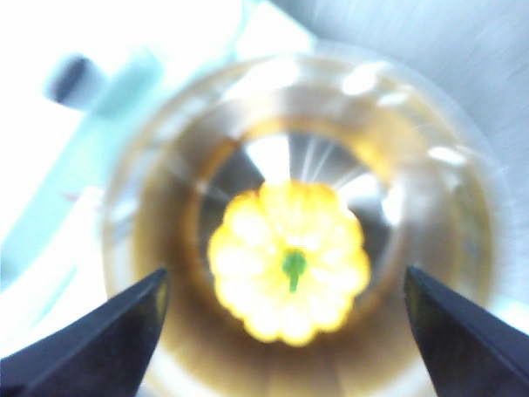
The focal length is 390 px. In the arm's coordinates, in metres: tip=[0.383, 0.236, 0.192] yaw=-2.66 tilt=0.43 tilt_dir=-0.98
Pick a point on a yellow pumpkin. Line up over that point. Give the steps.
Yellow pumpkin: pixel (288, 274)
Where the gripper would land: (292, 257)
Error right in the image ≈ -0.002 m
Error up in the image ≈ -0.008 m
Image right, in the arm's axes = (cos(yaw), sin(yaw)) = (cos(-2.66), sin(-2.66)) = (-0.886, -0.463)
Image up, in the arm's axes = (-sin(yaw), cos(yaw)) = (0.463, -0.886)
Move = error right · image right + error up · image up = -0.002 · (-0.886, -0.463) + (-0.008) · (0.463, -0.886) = (-0.002, 0.008) m
Target = tip + move = (0.383, 0.236) + (-0.002, 0.008) = (0.381, 0.244) m
Distance to move = √((-0.002)² + 0.008²) = 0.008 m
Lined up before the move (within 0.02 m)? 0.008 < 0.02, so yes
